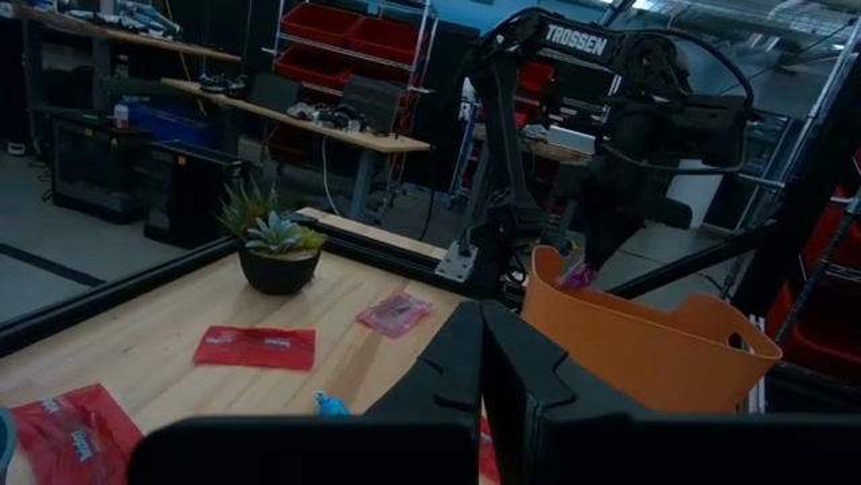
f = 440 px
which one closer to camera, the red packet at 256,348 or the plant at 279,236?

It's the red packet.

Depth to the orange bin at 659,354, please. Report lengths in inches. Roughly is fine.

Roughly 18 in.

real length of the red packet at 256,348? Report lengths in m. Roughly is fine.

Best guess, 0.11 m.

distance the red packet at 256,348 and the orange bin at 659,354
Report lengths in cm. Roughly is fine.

I'd say 42 cm.

